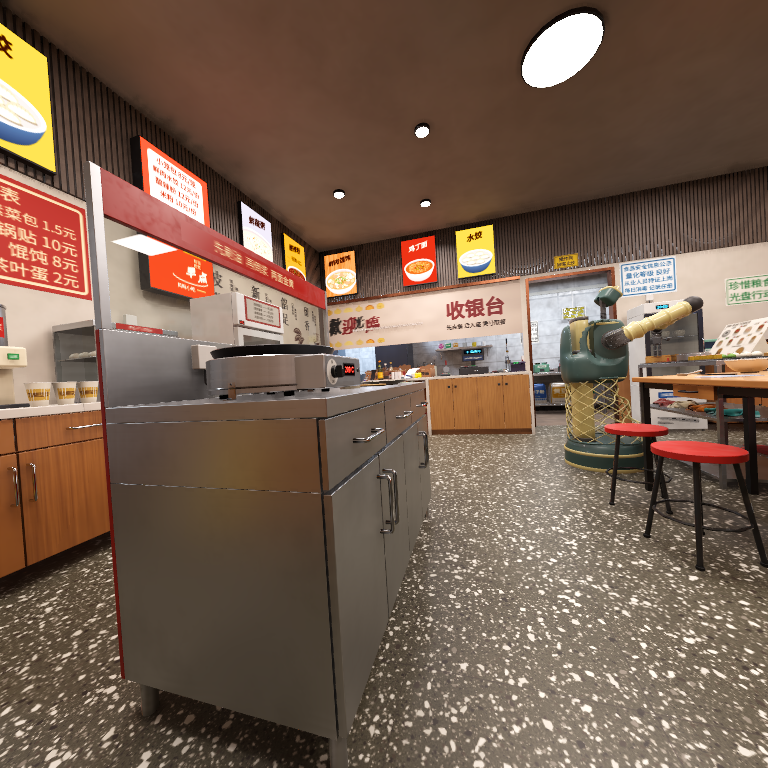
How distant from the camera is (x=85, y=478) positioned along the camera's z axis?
5.201ft

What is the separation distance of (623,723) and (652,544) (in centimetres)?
97.4

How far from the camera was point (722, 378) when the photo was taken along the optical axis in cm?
138.9

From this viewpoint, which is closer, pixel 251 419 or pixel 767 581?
pixel 251 419

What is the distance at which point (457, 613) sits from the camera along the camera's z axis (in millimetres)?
1083

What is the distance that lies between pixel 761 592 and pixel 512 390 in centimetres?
307.8

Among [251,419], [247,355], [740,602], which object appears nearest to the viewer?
[251,419]

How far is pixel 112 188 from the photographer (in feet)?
2.712

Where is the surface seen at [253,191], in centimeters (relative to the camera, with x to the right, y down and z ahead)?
(-151.6, -223.6, 361.5)

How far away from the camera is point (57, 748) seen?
2.430 feet

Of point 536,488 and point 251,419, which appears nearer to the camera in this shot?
point 251,419

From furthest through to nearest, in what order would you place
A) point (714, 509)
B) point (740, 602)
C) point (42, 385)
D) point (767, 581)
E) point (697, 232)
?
point (697, 232)
point (714, 509)
point (42, 385)
point (767, 581)
point (740, 602)

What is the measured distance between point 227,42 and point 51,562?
3.256 metres

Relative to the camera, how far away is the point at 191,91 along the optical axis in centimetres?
236.3

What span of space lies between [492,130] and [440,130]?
19.60 inches

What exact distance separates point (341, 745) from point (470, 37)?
3489mm

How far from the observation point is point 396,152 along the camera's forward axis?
10.277 ft

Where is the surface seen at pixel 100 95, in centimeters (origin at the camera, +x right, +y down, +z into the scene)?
(-204.9, -208.5, 224.9)

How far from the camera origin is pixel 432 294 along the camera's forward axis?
4.898 metres

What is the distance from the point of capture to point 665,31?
2.143 meters

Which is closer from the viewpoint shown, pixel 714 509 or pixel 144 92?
pixel 714 509

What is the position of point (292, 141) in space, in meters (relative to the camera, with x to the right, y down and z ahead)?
(-0.855, -2.266, 2.908)

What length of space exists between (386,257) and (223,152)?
2617mm
